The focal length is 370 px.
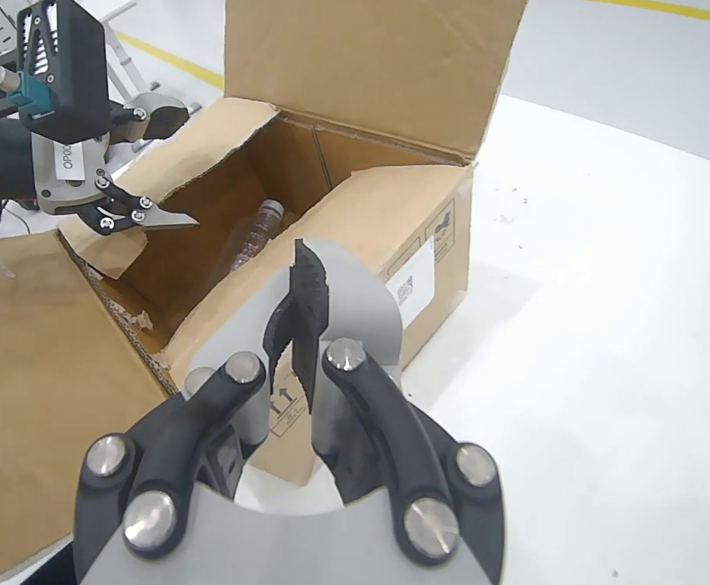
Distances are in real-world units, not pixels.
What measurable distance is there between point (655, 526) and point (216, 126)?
18.66 inches

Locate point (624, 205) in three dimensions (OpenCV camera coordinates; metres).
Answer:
(0.271, -0.088, 0.399)

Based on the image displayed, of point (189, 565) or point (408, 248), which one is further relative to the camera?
point (408, 248)

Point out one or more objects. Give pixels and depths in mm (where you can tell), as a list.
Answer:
- box (360, 59): 268 mm
- clear bottle (256, 234)

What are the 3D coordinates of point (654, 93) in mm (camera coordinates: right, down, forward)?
(1050, -693, 1337)

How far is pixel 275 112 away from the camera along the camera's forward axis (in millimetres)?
334

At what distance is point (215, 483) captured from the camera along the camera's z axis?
7.4 cm

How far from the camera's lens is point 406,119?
262 mm

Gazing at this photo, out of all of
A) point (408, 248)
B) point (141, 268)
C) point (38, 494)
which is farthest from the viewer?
point (141, 268)

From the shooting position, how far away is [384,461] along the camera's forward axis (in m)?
0.072

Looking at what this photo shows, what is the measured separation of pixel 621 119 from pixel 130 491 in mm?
1673

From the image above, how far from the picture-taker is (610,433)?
29.8 centimetres

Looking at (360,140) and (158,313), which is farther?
(158,313)

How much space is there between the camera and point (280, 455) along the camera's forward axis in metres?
0.254

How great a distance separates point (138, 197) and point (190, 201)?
0.093 metres

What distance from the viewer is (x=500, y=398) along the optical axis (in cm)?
32.6

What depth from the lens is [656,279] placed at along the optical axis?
1.155 feet

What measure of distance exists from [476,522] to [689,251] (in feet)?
1.349
